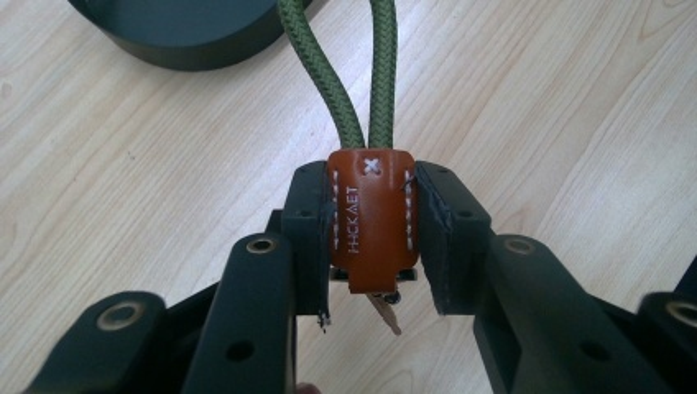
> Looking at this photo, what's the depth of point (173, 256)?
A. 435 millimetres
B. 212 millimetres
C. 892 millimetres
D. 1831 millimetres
B
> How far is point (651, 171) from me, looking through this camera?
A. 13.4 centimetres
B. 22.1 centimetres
B
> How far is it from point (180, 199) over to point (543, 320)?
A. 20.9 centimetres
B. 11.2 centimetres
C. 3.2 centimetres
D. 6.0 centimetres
A
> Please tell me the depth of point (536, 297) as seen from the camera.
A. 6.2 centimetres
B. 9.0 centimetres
A
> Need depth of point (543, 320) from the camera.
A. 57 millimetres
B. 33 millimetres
A
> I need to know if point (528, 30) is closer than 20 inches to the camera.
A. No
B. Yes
B
